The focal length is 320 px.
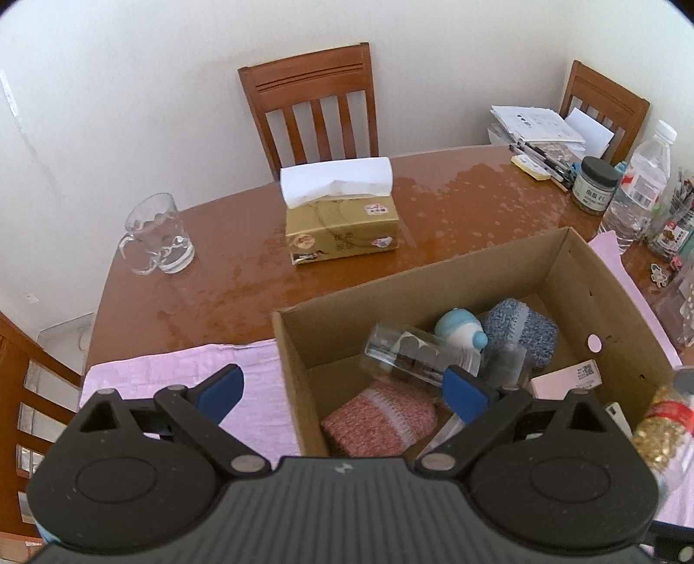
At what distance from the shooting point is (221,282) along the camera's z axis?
0.40 m

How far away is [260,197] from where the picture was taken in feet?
1.65

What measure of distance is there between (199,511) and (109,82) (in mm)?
1085

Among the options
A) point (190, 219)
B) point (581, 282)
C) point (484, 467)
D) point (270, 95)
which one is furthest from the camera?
point (270, 95)

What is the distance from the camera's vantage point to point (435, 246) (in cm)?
39.9

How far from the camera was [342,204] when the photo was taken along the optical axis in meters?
0.37

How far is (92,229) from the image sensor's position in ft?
3.12

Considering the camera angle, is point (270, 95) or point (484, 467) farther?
point (270, 95)

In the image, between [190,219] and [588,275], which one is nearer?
[588,275]

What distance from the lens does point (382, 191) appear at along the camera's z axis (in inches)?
14.39

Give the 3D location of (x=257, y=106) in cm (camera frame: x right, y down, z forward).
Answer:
(-24.2, -52.2, 78.0)

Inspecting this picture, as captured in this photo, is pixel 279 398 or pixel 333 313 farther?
pixel 279 398

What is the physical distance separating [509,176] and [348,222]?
0.33m

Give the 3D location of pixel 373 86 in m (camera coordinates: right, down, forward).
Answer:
(0.093, -0.646, 0.870)

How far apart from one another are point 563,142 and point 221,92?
105.3 cm

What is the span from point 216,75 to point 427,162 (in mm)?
679

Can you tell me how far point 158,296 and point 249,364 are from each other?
19.1cm

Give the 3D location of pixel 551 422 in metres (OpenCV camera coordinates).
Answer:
(0.055, 0.035, 0.068)

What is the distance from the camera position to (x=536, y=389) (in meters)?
0.23

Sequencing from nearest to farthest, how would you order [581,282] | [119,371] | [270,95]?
1. [581,282]
2. [119,371]
3. [270,95]

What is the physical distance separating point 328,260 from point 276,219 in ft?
0.40

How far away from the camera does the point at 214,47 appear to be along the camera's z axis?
2.145 ft

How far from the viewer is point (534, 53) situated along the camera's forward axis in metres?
0.82
